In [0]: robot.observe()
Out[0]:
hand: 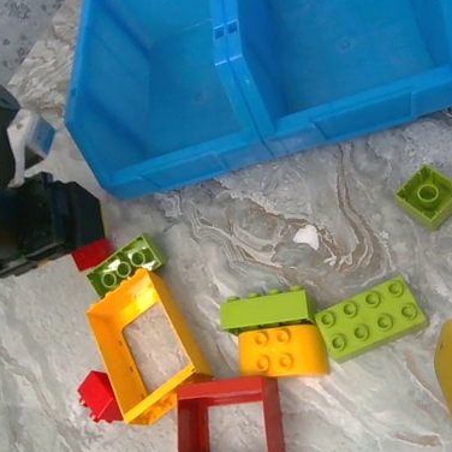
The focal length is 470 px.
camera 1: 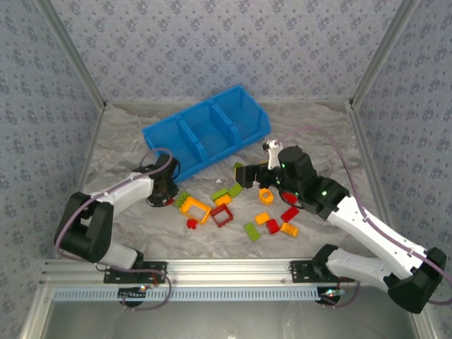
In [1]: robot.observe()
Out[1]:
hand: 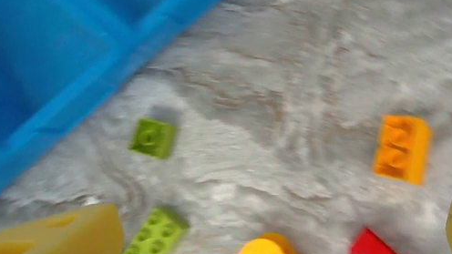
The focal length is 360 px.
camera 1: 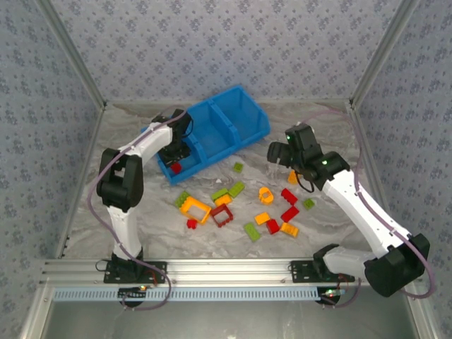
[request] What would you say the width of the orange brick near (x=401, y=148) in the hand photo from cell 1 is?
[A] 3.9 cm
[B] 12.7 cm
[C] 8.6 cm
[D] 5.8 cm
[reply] [A] 3.9 cm
